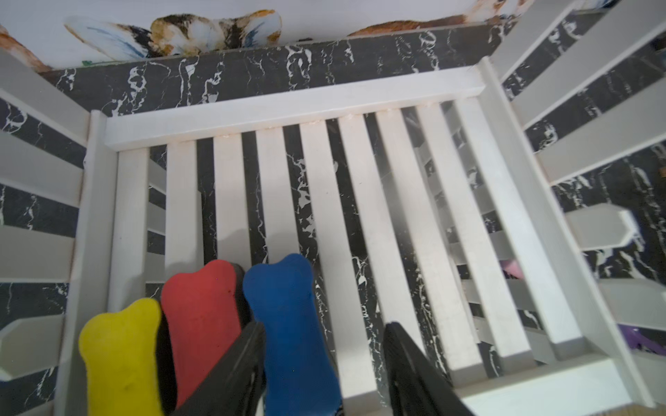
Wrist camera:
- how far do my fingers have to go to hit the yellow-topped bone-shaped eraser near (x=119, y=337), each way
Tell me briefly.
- It's 3.9 inches left, 0.7 inches down and 0.4 inches forward.
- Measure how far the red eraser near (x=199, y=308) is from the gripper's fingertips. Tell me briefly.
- Roughly 2.6 inches.
